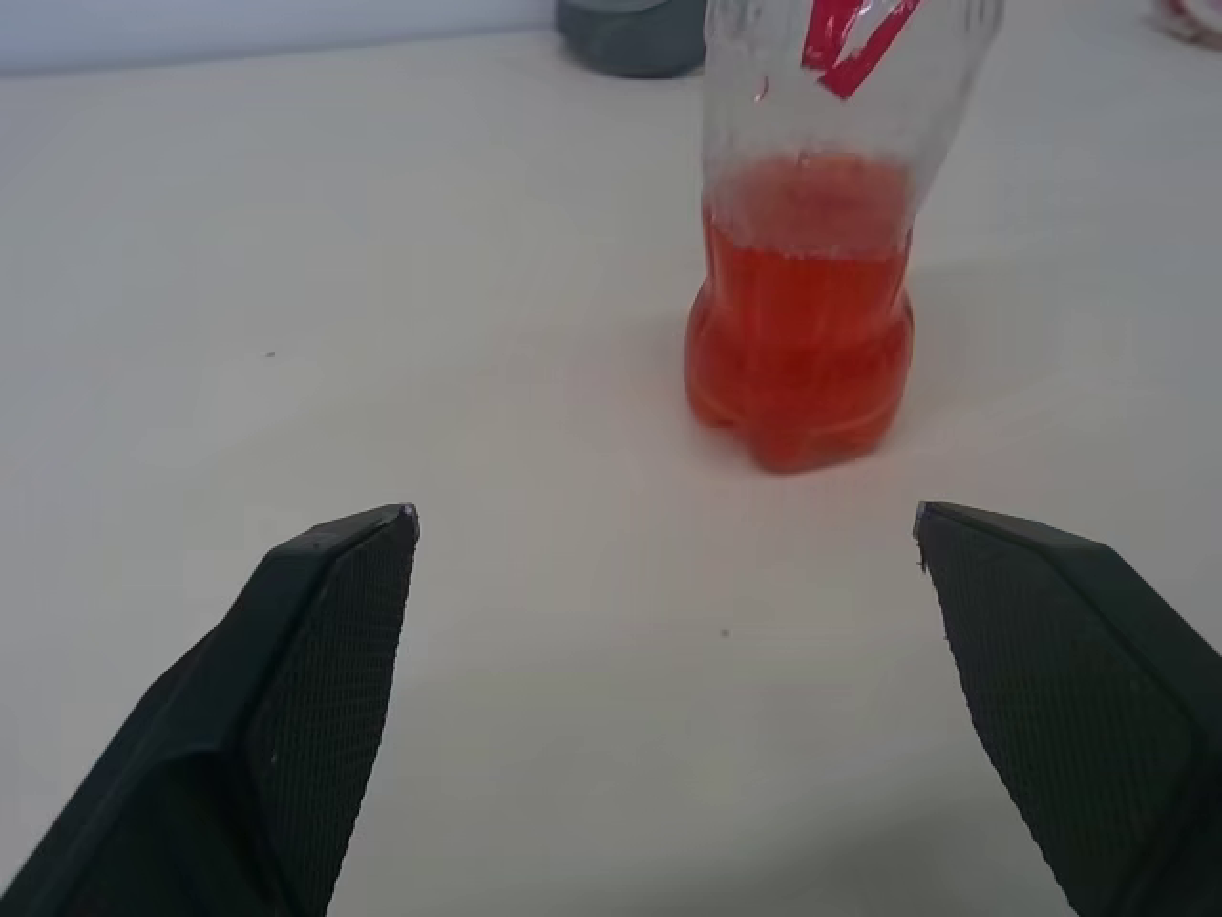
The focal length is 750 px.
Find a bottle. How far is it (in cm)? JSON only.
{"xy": [833, 96], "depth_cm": 14.0}
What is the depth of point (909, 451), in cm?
22.4
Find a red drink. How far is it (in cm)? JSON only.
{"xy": [799, 329], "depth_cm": 17.9}
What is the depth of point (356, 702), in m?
0.079
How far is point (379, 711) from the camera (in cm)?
8.7
